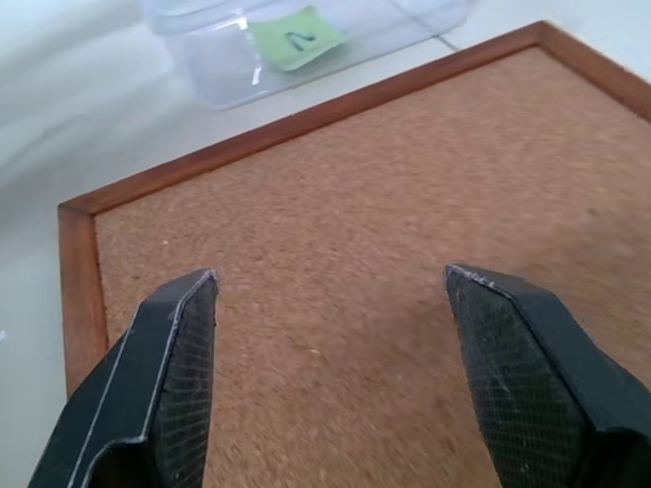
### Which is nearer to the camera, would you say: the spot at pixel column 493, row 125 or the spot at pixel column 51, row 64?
the spot at pixel column 493, row 125

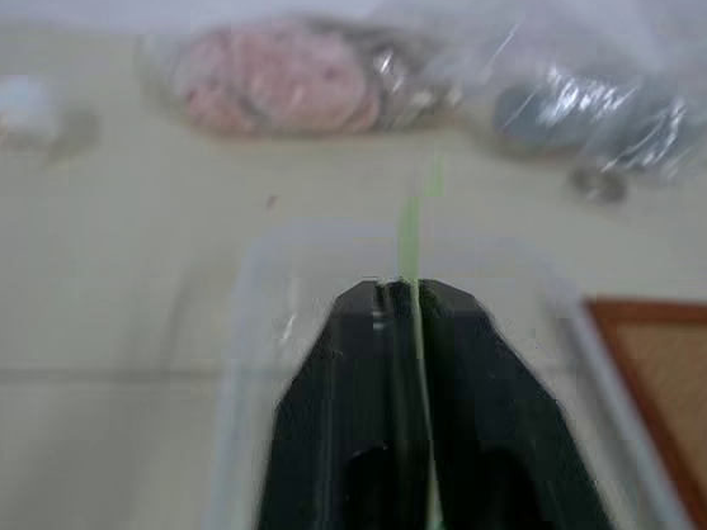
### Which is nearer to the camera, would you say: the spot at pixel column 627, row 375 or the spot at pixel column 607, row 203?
the spot at pixel column 627, row 375

